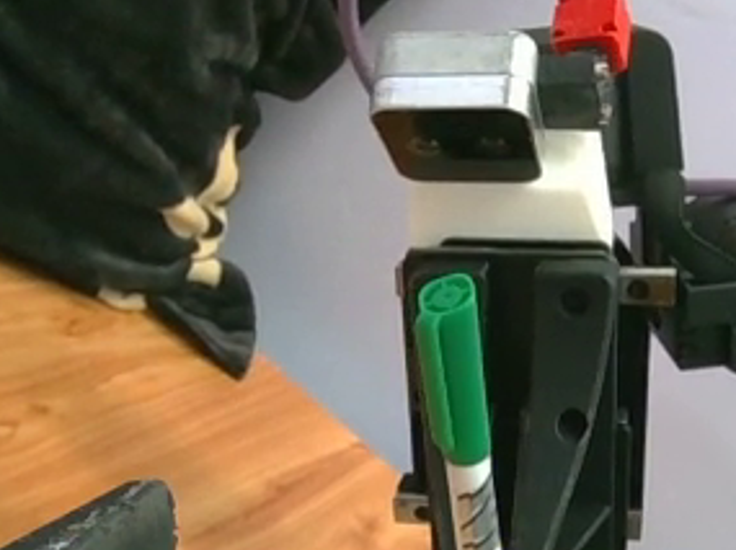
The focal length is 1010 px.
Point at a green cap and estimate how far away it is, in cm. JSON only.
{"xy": [448, 311], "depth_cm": 20.2}
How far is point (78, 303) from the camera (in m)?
0.667
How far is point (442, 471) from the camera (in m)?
0.276
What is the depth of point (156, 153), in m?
0.640
